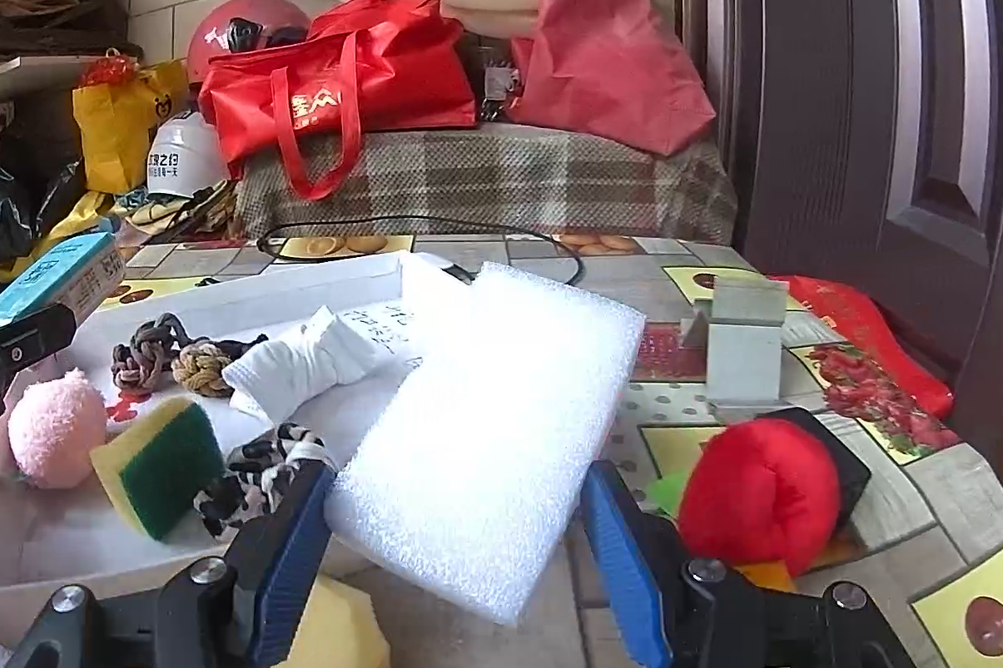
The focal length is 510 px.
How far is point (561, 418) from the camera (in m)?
0.117
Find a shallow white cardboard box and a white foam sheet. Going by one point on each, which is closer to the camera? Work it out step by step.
Shallow white cardboard box: pixel (72, 544), depth: about 17.5 cm
White foam sheet: pixel (461, 487), depth: about 11.0 cm
Compare the depths: 11.0 < 17.5
Closer: white foam sheet
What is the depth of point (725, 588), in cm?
6.7
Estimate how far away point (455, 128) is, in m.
0.716
